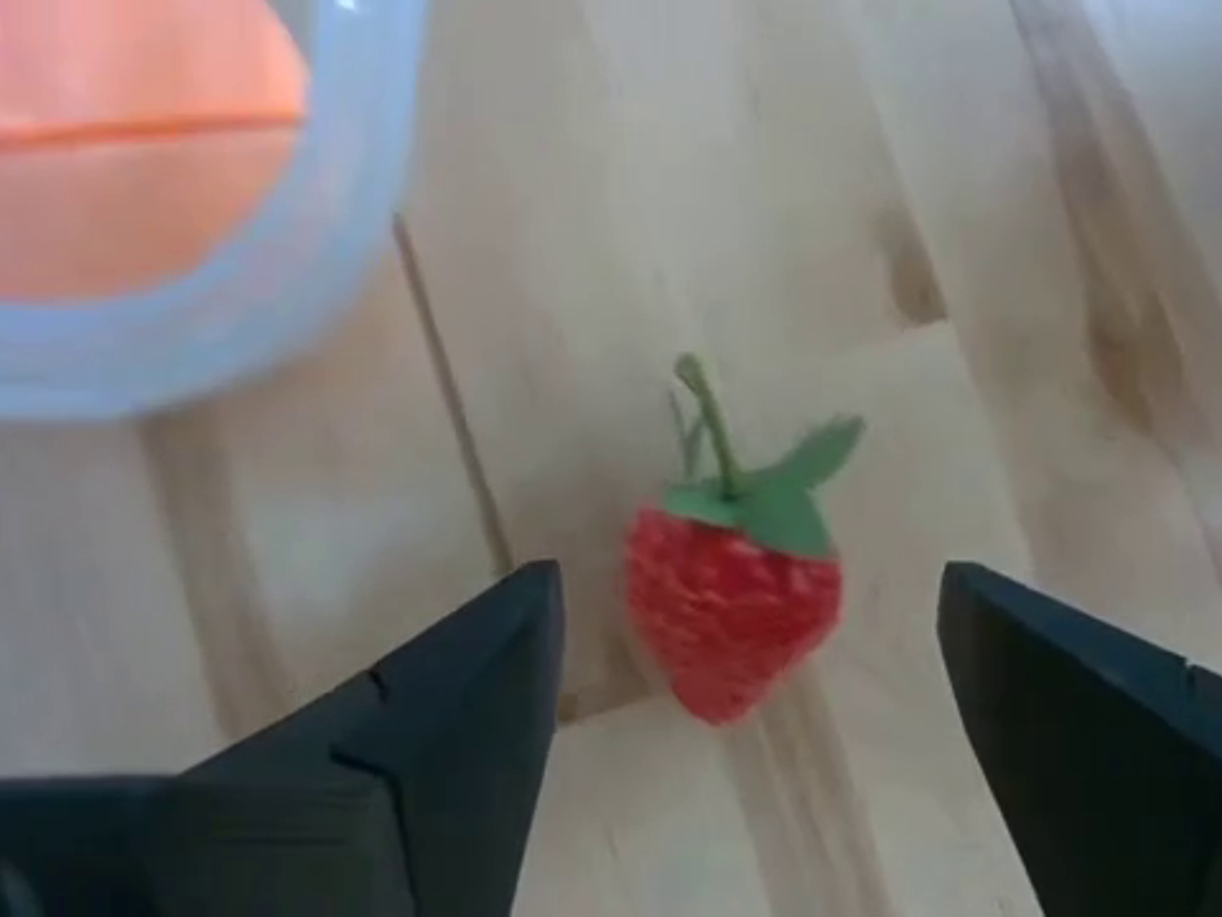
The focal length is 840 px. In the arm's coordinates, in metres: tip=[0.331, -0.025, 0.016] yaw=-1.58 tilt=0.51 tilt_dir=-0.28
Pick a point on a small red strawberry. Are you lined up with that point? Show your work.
Small red strawberry: at (734, 604)
Going straight down, the gripper lands at: (777, 601)
Error right in the picture ≈ -0.006 m
Error up in the picture ≈ -0.001 m
Picture right, in the arm's axes = (cos(yaw), sin(yaw)) = (cos(-1.58), sin(-1.58)) = (-0.009, -1.000)
Picture up, in the arm's axes = (-sin(yaw), cos(yaw)) = (1.000, -0.009)
Move = error right × picture right + error up × picture up = -0.006 × (-0.009, -1.000) + (-0.001) × (1.000, -0.009) = (-0.001, 0.006) m
Target = tip + move = (0.331, -0.025) + (-0.001, 0.006) = (0.330, -0.019) m
Distance to move = √((-0.001)² + 0.006²) = 0.006 m
Lined up (within 0.02 m)? 0.006 < 0.02, so yes
